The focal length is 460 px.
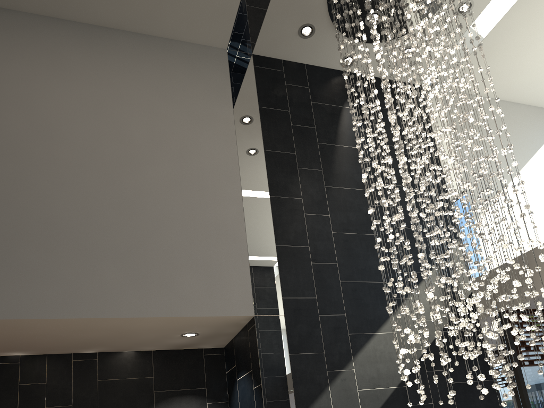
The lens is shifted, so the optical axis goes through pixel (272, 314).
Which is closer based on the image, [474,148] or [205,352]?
[474,148]

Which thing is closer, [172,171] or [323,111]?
[172,171]

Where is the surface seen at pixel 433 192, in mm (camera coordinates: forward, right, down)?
(3630, 1282, -967)

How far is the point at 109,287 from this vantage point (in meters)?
3.94

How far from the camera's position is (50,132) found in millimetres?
4194

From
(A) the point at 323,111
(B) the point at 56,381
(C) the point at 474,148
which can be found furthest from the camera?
(A) the point at 323,111

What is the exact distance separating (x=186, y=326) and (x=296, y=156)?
2.23m

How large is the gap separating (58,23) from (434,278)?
15.4 feet

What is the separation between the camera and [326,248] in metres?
4.78

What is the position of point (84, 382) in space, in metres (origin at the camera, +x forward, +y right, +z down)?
(4.86, -1.99, 0.73)

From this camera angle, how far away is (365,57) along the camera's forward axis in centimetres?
549

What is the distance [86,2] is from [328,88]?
2705mm

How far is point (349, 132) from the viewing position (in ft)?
17.6

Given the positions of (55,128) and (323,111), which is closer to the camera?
(55,128)

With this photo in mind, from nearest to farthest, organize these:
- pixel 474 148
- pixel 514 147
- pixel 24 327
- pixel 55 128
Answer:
pixel 474 148, pixel 24 327, pixel 55 128, pixel 514 147

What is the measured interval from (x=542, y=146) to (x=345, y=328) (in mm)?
4412

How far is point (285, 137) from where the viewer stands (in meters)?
5.04

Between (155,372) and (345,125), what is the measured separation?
3602 millimetres

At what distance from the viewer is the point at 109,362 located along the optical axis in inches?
197

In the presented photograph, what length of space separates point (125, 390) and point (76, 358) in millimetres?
621

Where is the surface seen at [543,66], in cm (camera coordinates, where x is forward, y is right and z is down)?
(595, 353, -322)

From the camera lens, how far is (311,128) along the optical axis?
521 cm

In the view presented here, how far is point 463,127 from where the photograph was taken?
19.8 ft
